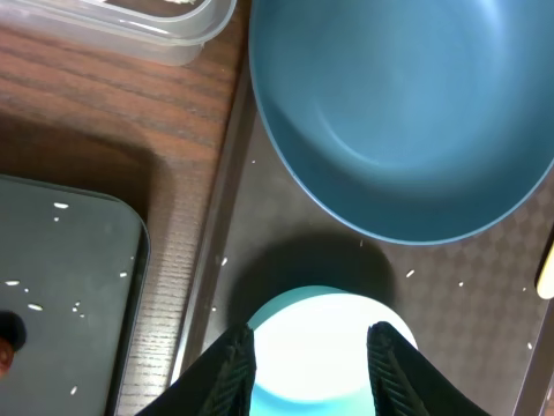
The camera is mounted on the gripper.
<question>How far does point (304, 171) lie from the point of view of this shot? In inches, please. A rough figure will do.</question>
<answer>8 inches</answer>
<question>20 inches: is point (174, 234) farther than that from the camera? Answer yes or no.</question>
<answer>No</answer>
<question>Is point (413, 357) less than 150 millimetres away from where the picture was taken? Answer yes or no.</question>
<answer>Yes</answer>
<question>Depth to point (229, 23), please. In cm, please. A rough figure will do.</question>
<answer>22 centimetres</answer>
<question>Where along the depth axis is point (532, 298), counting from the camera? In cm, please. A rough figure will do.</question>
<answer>29 centimetres</answer>
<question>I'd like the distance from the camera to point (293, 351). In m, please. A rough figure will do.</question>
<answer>0.25 metres</answer>
